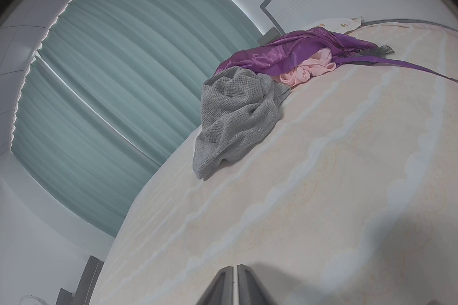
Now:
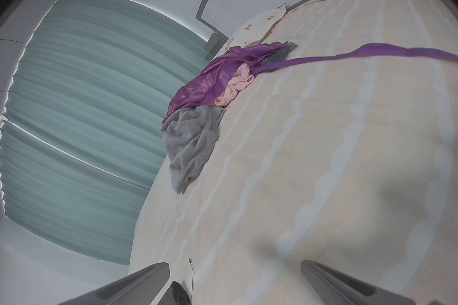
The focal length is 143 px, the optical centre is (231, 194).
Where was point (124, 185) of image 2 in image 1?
[135, 155]
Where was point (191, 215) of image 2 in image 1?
[218, 217]
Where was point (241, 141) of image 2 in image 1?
[340, 124]
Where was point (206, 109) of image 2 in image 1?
[270, 80]
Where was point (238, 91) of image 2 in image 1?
[312, 75]
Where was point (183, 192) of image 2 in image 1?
[206, 178]
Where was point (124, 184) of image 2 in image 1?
[135, 154]
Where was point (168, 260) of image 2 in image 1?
[158, 270]
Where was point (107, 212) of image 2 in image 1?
[110, 178]
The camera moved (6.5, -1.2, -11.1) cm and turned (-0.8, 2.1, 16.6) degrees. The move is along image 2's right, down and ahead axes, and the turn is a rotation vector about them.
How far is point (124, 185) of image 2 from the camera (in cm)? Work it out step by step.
Same point in image 1: (135, 155)
Lens distortion: too large to triangulate
Estimated depth ~ 139.5 cm
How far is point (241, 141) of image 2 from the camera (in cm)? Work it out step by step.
Same point in image 1: (340, 124)
Lens distortion: too large to triangulate
Estimated depth ~ 22.5 cm
